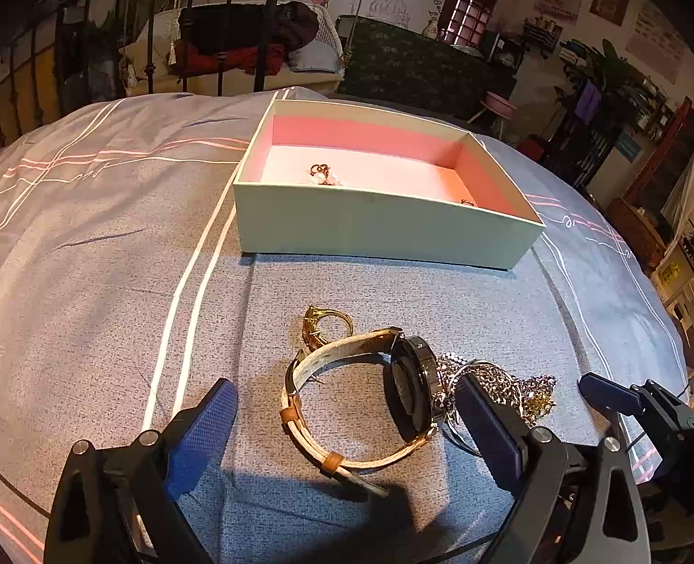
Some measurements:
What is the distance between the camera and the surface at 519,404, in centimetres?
12.3 centimetres.
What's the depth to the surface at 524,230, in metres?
I'd say 0.161 metres.
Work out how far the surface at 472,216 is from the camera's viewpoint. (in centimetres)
Around 15.1 centimetres.
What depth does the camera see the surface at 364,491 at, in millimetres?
88 millimetres.
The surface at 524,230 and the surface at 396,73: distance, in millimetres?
Roughly 2474 millimetres.
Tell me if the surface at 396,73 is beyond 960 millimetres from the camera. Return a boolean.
True
